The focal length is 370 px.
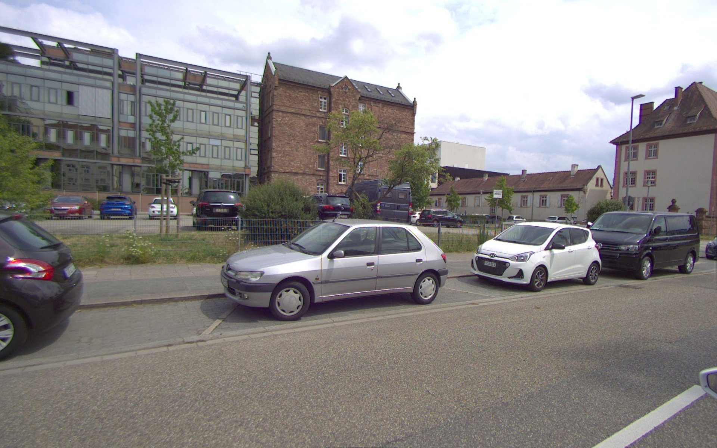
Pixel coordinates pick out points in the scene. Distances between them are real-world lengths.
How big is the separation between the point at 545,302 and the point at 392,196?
1149cm

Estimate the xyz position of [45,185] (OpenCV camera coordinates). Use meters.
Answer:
(-8.73, -1.09, 10.17)

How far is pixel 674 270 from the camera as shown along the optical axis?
11927mm

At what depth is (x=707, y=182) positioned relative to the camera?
41.8 meters

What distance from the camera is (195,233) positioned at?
1211 cm

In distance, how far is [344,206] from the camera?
17.0 metres

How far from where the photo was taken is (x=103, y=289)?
19.6ft

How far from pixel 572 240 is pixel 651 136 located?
5001cm

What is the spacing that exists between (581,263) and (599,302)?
2.68 metres

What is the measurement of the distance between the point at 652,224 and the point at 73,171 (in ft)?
157

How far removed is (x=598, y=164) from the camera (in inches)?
2186

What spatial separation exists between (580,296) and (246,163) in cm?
4431

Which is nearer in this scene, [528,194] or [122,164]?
[122,164]

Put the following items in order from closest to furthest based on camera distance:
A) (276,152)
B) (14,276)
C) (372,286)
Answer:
(14,276) → (372,286) → (276,152)

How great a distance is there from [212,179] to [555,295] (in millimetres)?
48668

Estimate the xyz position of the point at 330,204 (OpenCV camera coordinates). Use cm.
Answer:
(-141, -96, 1674)

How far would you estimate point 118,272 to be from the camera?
7475mm

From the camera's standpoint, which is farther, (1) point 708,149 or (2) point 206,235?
(1) point 708,149

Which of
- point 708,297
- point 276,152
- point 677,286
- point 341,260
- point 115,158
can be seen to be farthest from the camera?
point 276,152

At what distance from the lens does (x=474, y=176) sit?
76.8m

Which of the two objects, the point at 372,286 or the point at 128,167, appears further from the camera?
the point at 128,167

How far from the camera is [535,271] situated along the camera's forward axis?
840cm

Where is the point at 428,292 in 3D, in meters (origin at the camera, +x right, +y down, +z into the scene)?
(1.23, 1.16, 6.77)
